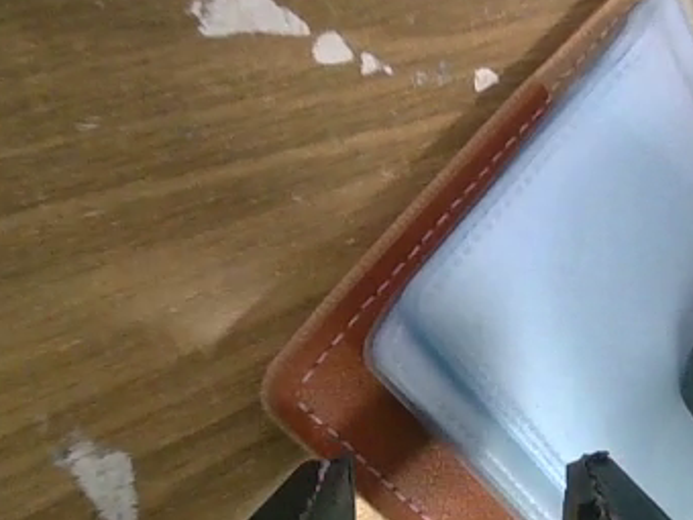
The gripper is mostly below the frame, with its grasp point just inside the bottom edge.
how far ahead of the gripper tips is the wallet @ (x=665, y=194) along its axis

approx. 48 mm

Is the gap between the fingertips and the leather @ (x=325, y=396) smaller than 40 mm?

yes

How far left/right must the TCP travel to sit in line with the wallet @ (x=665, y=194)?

right by 34 mm

